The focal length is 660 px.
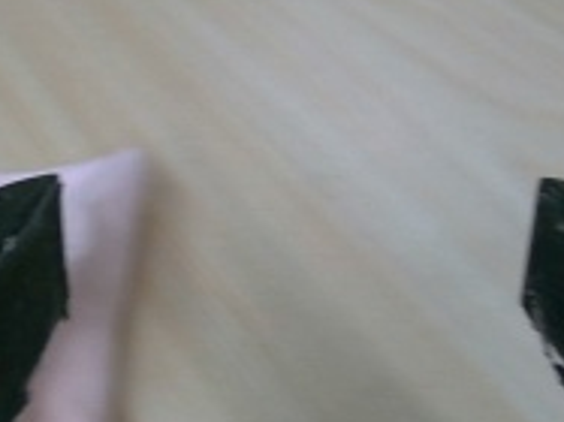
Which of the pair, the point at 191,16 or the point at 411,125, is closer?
the point at 411,125

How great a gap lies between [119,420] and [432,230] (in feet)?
0.348

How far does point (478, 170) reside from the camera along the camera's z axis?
20.6 centimetres

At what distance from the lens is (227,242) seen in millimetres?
205

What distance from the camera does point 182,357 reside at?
0.191 metres

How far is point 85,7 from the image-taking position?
0.828 feet

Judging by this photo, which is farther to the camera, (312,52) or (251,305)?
(312,52)

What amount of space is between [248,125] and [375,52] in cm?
5.1

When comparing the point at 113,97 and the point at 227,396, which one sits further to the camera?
the point at 113,97

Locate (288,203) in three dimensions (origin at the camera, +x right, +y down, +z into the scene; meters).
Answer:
(0.002, -0.003, 0.208)

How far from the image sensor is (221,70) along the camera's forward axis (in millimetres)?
232

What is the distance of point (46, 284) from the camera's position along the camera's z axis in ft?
0.282

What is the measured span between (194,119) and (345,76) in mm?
54

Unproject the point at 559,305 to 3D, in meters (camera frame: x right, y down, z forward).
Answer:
(0.036, 0.012, 0.090)

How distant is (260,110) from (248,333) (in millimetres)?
77

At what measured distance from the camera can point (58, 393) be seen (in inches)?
7.25

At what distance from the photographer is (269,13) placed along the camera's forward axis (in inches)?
9.48

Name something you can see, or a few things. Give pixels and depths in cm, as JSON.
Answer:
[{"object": "crumpled cloth", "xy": [88, 342], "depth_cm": 19.0}]
